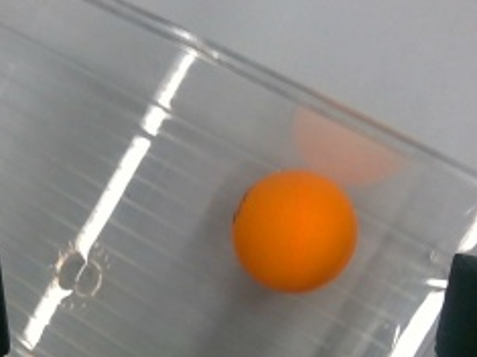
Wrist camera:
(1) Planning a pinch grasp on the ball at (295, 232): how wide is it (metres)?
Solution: 0.039 metres wide.
